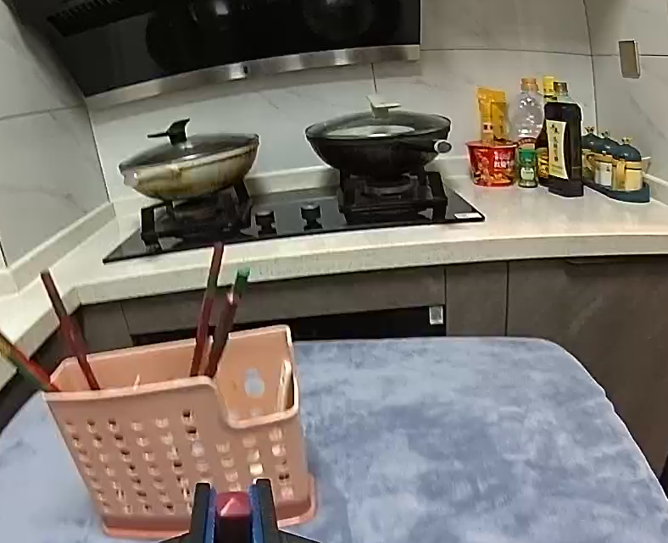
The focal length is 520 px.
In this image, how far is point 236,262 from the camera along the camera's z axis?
901 millimetres

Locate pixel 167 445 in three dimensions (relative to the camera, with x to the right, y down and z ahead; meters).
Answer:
(-0.117, 0.122, 0.344)

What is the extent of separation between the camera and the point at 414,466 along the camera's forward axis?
16.72 inches

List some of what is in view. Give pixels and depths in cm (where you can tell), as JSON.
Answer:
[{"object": "dark red chopstick", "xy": [233, 508]}, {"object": "pink slotted utensil basket", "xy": [180, 444], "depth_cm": 34.5}, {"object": "blue-grey cloth", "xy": [470, 479], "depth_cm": 40.0}]

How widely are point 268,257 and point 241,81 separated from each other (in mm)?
678

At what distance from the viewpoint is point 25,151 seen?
39.47 inches

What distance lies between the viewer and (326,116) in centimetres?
139.1

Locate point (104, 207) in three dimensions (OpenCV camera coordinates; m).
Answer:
(-0.627, -0.195, 1.367)

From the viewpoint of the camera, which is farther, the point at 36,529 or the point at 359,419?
the point at 359,419

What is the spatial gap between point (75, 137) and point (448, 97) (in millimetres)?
1006

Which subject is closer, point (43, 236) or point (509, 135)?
point (43, 236)

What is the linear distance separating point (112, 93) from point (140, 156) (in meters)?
0.322

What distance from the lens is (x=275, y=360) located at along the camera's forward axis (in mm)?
397

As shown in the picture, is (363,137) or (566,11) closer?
(363,137)

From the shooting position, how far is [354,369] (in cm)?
60.4

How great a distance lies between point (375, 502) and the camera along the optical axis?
0.390 m

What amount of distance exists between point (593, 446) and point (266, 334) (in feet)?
1.031

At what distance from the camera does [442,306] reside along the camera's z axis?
0.945 meters
